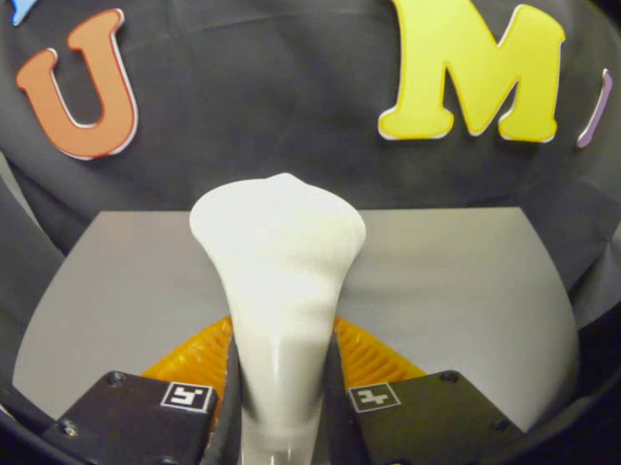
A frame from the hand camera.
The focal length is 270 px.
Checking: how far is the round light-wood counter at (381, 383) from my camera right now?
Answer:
Not in frame.
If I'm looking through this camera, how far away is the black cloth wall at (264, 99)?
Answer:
0.306m.
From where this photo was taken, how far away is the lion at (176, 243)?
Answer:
Not in this picture.
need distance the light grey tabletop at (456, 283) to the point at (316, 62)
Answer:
0.310m.
